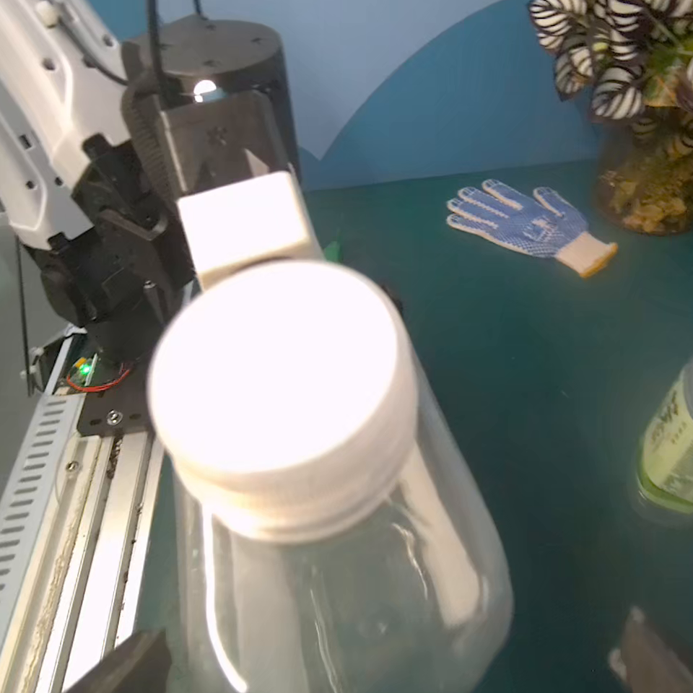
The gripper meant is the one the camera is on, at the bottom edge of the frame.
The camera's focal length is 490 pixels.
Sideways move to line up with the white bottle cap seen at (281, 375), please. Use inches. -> left: 0.8 in
